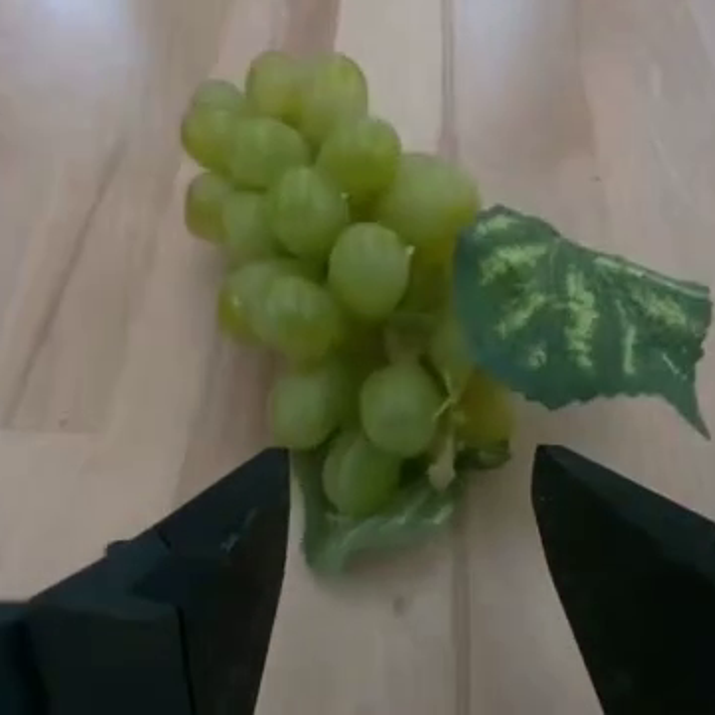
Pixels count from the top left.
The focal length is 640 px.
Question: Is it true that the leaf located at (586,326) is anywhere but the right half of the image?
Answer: No

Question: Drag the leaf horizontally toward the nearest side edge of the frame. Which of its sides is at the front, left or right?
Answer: Right

